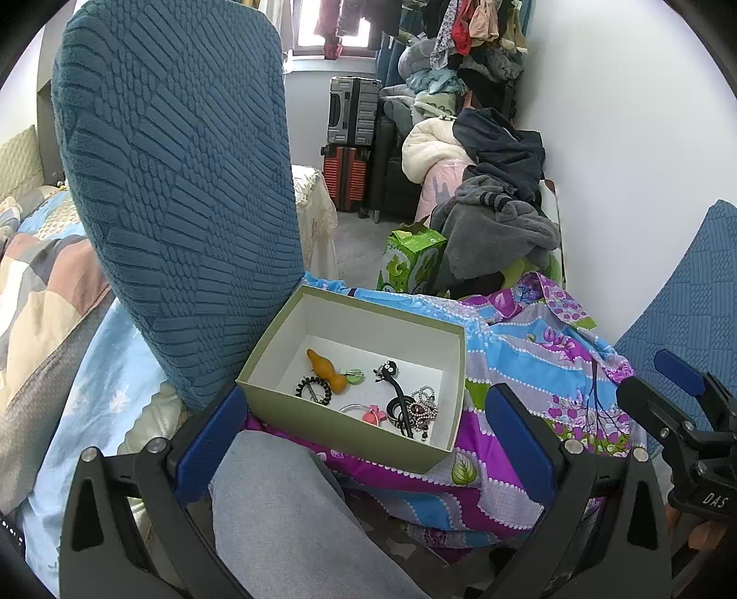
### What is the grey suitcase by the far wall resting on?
It is resting on top of a red suitcase.

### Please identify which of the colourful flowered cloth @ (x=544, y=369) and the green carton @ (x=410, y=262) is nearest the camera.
The colourful flowered cloth

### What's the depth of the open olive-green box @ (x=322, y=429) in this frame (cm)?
About 30 cm

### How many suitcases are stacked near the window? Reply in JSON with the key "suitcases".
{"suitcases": 2}

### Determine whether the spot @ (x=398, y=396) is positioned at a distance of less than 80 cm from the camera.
Yep

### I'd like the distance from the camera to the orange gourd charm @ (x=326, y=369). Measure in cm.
About 40 cm

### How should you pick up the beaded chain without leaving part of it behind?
Pinch the bunched strands together and lift slowly, so they don't snag on the things beside them.

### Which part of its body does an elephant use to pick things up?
An elephant picks things up with its trunk.

